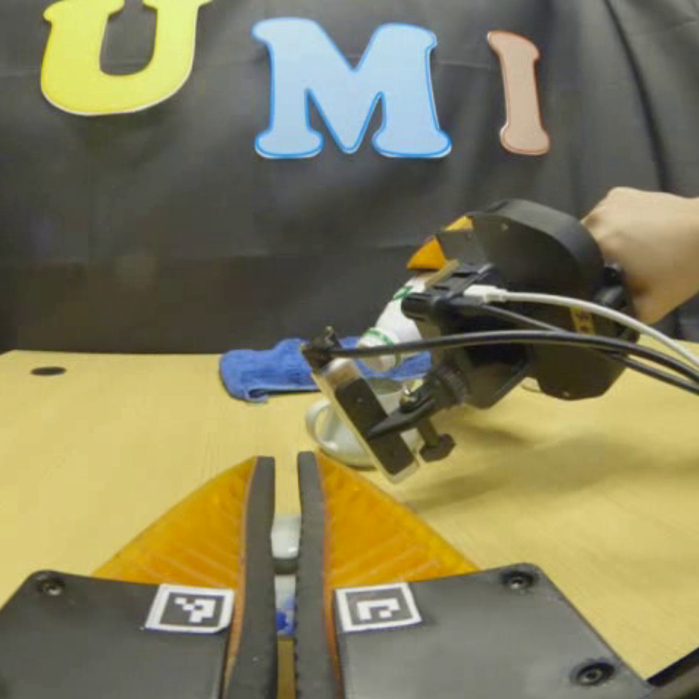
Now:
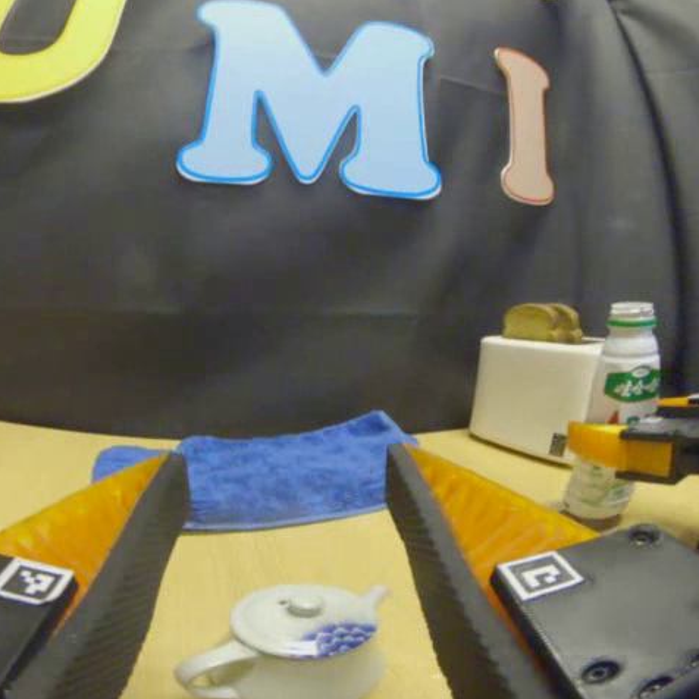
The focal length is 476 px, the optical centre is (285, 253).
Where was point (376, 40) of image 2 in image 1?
[390, 39]
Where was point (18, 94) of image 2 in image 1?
[129, 106]
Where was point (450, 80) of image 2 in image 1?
[452, 63]
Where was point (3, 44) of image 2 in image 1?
[106, 67]
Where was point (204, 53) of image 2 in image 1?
[263, 63]
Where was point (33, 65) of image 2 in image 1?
[135, 83]
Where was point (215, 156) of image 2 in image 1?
[282, 139]
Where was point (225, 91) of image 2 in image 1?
[283, 91]
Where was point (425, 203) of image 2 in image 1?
[440, 160]
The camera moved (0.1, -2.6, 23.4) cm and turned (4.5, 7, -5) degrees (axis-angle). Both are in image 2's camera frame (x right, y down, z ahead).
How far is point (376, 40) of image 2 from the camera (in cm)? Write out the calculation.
Match in image 1: (390, 39)
Lens distortion: too large to triangulate
Depth ≈ 65.1 cm
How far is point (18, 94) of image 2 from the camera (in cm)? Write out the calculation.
Match in image 1: (129, 106)
Lens distortion: too large to triangulate
Depth ≈ 51.5 cm
